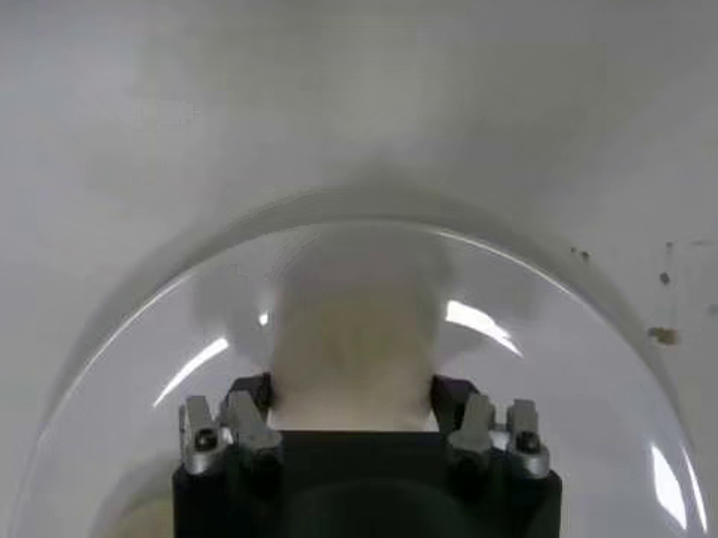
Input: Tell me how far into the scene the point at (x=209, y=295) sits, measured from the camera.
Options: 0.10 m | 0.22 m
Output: 0.22 m
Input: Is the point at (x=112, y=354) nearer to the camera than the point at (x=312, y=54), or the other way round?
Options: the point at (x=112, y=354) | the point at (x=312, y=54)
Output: the point at (x=112, y=354)
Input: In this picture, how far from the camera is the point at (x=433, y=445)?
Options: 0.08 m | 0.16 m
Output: 0.16 m
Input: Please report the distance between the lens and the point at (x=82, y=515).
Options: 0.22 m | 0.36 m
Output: 0.22 m
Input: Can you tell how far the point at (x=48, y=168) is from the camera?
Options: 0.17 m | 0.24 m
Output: 0.24 m
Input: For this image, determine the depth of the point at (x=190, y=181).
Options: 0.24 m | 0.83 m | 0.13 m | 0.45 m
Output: 0.24 m
